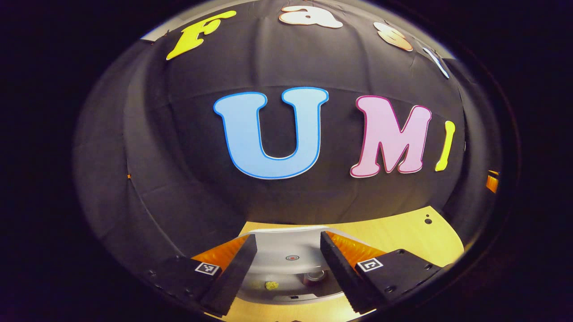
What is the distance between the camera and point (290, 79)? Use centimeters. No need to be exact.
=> 33 centimeters
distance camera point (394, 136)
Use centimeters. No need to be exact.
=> 37 centimeters
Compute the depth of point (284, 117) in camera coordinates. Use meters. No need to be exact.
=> 0.38 meters
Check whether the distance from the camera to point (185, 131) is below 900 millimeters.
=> yes
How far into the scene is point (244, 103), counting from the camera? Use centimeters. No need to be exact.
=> 36 centimeters
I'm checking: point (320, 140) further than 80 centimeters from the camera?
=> no
